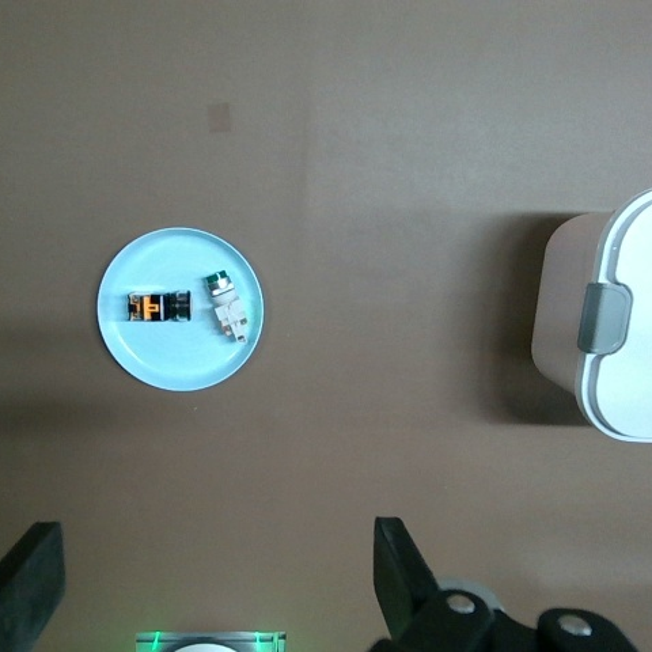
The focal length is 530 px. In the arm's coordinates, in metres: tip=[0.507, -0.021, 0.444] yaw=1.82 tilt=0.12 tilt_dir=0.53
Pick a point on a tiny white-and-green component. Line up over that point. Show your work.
Tiny white-and-green component: at (226, 311)
Spot straight below the gripper: (233, 311)
Offset right in the picture ~ -0.007 m
Offset up in the picture ~ 0.000 m
Picture right, in the arm's axes = (cos(yaw), sin(yaw)) = (cos(1.82), sin(1.82)) = (-0.247, 0.969)
Picture up, in the arm's axes = (-sin(yaw), cos(yaw)) = (-0.969, -0.247)
Move = offset right * picture right + offset up * picture up = -0.007 * (-0.247, 0.969) + 0.000 * (-0.969, -0.247) = (0.002, -0.007) m
New position = tip + move = (0.507, -0.021) + (0.002, -0.007) = (0.509, -0.028) m
Length of the move = sqrt(0.002**2 + (-0.007)**2) = 0.007 m
Lined up before moving (within 0.02 m)? 0.007 < 0.02, so yes
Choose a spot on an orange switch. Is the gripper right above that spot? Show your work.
Orange switch: at (159, 309)
Spot straight below the gripper: (233, 311)
Offset right in the picture ~ -0.082 m
Offset up in the picture ~ 0.002 m
Picture right, in the arm's axes = (cos(yaw), sin(yaw)) = (cos(1.82), sin(1.82)) = (-0.247, 0.969)
Picture up, in the arm's axes = (-sin(yaw), cos(yaw)) = (-0.969, -0.247)
Move = offset right * picture right + offset up * picture up = -0.082 * (-0.247, 0.969) + 0.002 * (-0.969, -0.247) = (0.018, -0.080) m
New position = tip + move = (0.507, -0.021) + (0.018, -0.080) = (0.525, -0.101) m
Length of the move = sqrt(0.018**2 + (-0.080)**2) = 0.082 m
Lined up (within 0.02 m)? 0.082 >= 0.02, so no
